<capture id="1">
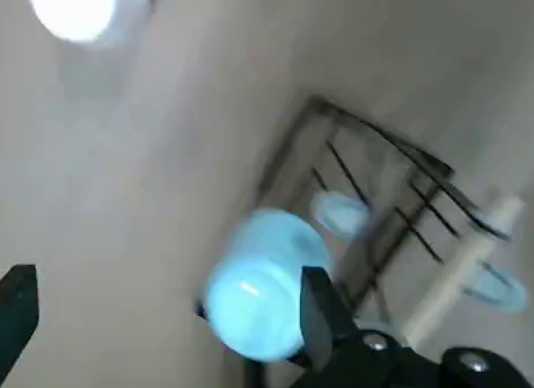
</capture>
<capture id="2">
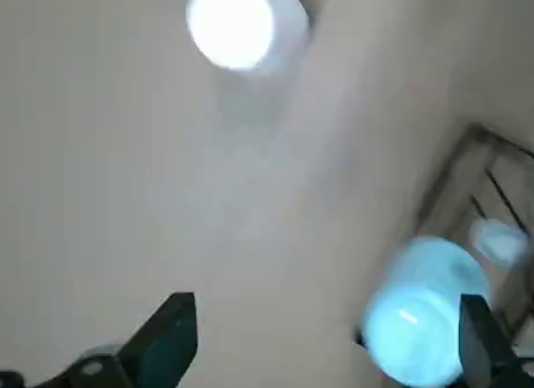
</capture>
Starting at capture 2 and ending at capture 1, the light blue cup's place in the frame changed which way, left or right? left
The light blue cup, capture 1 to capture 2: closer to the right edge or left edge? right edge
